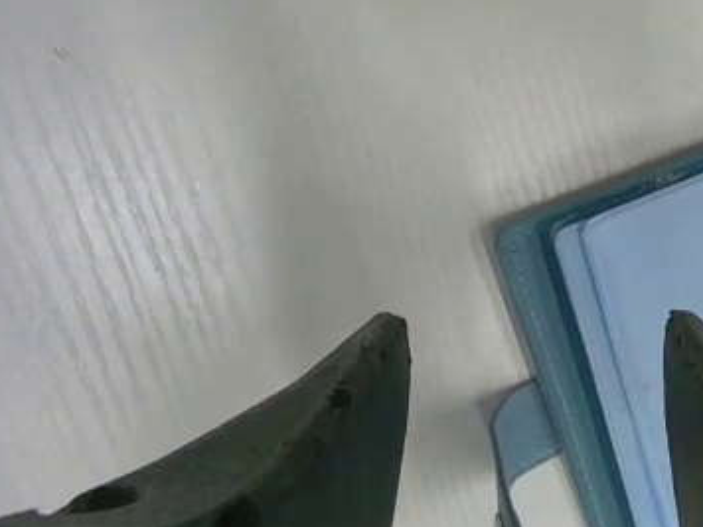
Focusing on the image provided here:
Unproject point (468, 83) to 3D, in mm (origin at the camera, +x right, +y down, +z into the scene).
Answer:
(27, -41, 194)

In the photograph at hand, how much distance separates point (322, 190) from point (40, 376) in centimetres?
7.1

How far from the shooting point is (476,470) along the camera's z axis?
21.3 centimetres

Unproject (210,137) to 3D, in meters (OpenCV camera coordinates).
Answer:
(-0.029, -0.027, 0.194)

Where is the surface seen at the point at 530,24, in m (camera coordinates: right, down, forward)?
(0.041, -0.055, 0.192)

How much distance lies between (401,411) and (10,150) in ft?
0.338

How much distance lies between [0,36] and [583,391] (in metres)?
0.147

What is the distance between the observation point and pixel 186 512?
0.243 ft

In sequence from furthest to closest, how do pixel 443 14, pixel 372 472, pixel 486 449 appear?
1. pixel 486 449
2. pixel 443 14
3. pixel 372 472

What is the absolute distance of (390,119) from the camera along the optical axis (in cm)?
19.5

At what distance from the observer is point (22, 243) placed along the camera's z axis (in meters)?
0.196

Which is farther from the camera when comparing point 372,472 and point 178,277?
point 178,277

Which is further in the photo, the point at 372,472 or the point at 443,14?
the point at 443,14

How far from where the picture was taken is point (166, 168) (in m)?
0.195

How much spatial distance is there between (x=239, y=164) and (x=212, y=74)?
0.020 m

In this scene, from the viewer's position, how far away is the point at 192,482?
0.274 feet

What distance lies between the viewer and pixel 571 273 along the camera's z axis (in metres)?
0.196

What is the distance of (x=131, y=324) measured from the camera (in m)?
0.201

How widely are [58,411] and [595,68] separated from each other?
0.467ft

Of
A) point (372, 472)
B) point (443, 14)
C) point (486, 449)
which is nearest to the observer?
point (372, 472)

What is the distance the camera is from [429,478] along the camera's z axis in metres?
0.213

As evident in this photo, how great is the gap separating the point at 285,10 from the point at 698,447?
129 millimetres
